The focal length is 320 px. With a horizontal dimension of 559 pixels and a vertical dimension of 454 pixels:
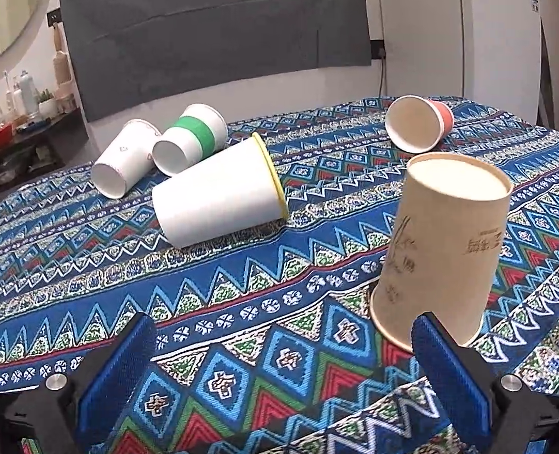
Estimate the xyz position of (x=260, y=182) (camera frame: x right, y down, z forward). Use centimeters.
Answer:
(-1.3, -3.1, 21.6)

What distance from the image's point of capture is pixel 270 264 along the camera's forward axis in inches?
8.87

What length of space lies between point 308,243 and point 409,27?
1165 mm

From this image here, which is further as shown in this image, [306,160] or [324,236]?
[306,160]

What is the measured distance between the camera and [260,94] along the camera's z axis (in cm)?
114.5

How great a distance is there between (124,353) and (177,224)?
0.469ft

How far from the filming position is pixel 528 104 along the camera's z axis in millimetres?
890

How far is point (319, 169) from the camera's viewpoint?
1.143ft

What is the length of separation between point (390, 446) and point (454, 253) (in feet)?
0.285

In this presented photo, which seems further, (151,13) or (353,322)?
(151,13)

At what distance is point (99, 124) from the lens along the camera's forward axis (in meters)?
1.020

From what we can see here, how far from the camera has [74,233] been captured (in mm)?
296

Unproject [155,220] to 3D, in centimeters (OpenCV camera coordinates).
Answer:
(-12.2, -0.7, 29.8)

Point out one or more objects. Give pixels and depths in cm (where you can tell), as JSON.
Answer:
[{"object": "white cup", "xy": [125, 158], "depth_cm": 33.8}, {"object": "patterned tablecloth", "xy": [231, 302], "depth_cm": 19.7}, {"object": "green-banded cup", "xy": [189, 138], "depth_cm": 36.6}, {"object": "fridge", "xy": [460, 24], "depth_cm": 73.1}, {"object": "tan paper cup", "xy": [440, 251], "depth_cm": 12.1}, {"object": "cluttered shelf", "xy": [3, 138]}]

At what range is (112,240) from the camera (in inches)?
10.73

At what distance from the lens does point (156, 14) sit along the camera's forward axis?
0.877m

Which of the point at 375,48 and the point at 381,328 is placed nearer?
the point at 381,328

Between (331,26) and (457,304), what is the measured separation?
126.4 centimetres
